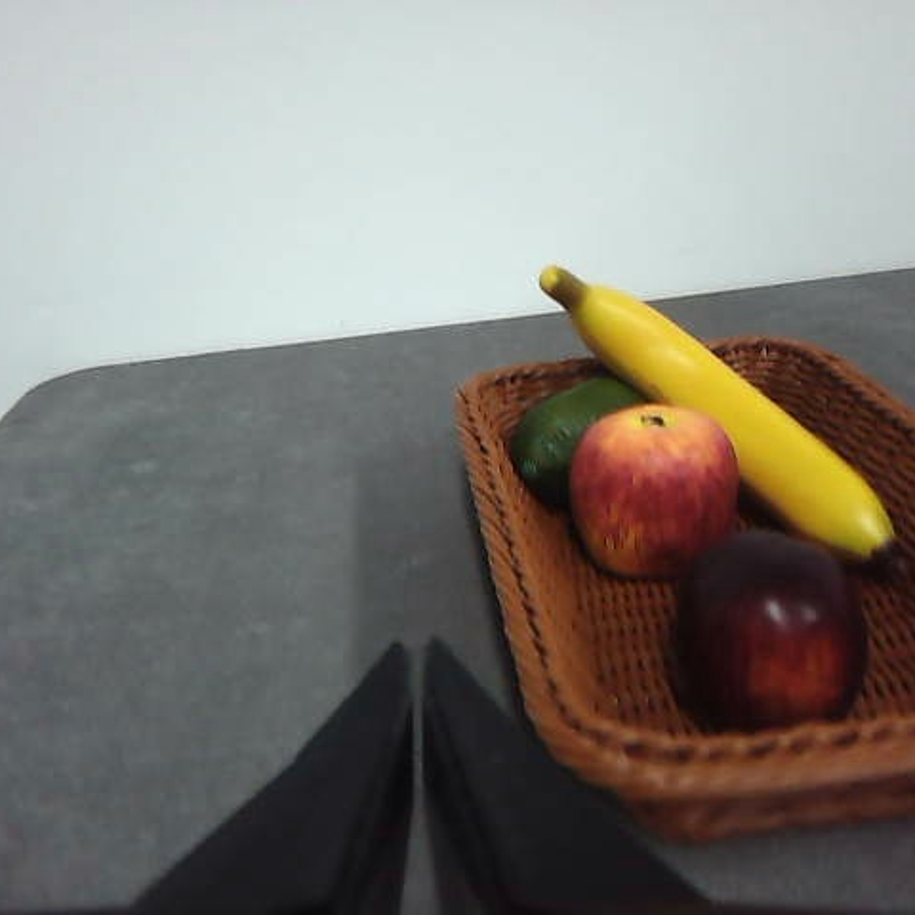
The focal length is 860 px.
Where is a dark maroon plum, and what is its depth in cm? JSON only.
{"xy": [769, 633], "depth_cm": 27.2}
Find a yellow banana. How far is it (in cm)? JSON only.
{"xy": [723, 406], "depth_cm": 39.8}
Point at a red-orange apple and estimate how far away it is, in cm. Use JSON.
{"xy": [650, 487], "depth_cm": 34.1}
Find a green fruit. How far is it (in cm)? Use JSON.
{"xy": [567, 427], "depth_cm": 40.9}
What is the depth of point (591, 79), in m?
0.669
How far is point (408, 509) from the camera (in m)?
0.471
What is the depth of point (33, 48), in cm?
62.5
